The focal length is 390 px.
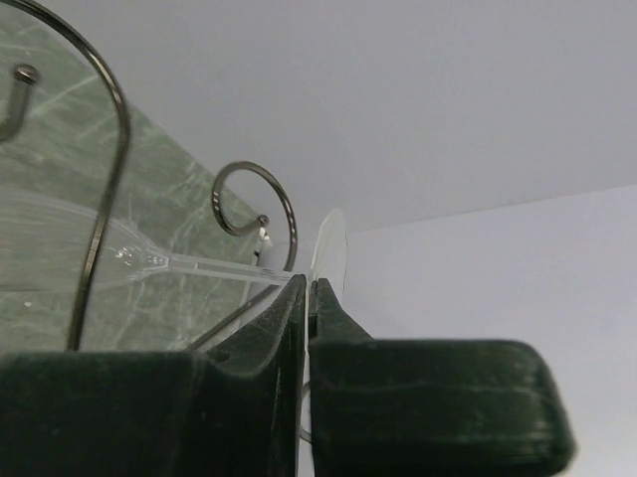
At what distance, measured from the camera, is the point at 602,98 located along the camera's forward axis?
1.241 feet

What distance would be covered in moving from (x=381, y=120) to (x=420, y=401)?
45.2 cm

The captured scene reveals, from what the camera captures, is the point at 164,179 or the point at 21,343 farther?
the point at 164,179

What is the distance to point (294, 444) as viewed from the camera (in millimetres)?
74

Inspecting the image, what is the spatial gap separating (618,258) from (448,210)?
0.205m

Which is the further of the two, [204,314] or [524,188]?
[204,314]

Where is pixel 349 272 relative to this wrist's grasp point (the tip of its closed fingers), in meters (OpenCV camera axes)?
(0.039, 0.040, 0.446)

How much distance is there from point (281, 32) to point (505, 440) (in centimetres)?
42.2

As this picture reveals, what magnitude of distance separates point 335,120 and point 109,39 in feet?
0.867

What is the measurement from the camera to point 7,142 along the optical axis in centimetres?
37.9

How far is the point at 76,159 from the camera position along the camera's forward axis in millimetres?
432

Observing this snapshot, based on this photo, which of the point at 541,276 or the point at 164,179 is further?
the point at 164,179

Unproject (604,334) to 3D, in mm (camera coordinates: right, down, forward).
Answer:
(280, 100, 389)

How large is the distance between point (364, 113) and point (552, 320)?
0.309m

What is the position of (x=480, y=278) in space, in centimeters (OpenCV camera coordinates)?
(19.2, 5.4, 48.6)

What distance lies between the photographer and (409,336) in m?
0.494

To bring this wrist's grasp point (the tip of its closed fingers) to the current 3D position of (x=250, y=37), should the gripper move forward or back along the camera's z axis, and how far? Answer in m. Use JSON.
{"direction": "forward", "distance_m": 0.248}

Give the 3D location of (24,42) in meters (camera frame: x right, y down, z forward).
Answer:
(-0.315, -0.203, 0.405)

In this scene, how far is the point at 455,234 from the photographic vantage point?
536mm

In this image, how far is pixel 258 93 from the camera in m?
0.458

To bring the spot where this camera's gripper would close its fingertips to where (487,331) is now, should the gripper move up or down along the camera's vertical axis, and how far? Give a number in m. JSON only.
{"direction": "down", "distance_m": 0.094}

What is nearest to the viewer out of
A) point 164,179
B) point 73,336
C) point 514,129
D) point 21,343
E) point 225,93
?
point 21,343

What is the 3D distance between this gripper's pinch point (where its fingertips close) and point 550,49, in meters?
0.343

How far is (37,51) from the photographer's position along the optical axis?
414 millimetres

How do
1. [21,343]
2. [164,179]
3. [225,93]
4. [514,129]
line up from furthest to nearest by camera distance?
[164,179], [225,93], [514,129], [21,343]

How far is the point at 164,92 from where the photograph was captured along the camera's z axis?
0.479 metres

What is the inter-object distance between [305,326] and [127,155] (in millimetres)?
473
